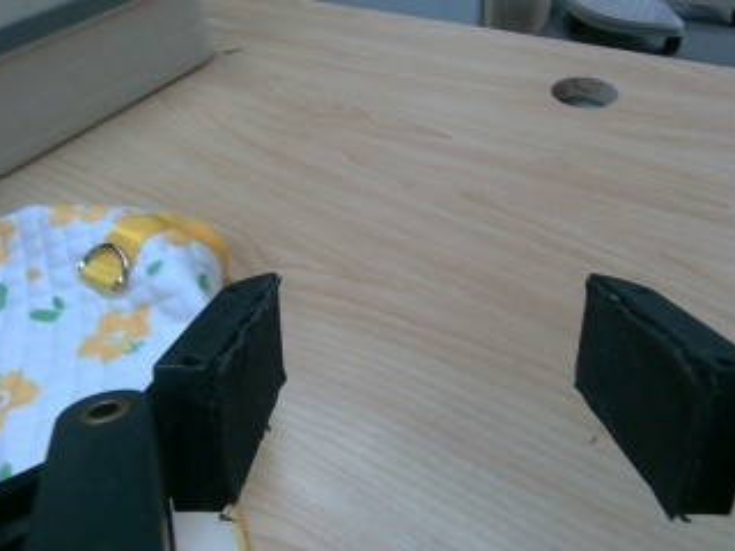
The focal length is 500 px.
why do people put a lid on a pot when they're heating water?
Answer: the lid keeps the heat in, so the water boils faster.
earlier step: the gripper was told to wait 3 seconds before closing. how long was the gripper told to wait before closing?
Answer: 3 seconds
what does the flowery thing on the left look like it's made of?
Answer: it looks like quilted fabric.
Which is nearer in depth, the cloth @ <3, 345> or the spot at pixel <164, 379>?
Answer: The spot at pixel <164, 379>.
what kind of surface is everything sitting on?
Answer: it's a light wood-grain tabletop with a round hole near the far edge.
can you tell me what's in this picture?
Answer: two dark gripper jaws are open over a pale wood-look table, with a white quilted item with yellow flowers and a metal ring on the left.
How much farther from the camera is the spot at pixel <515, 83> than the spot at pixel <550, 524>? Answer in centimetres.
Answer: 21.9 cm.
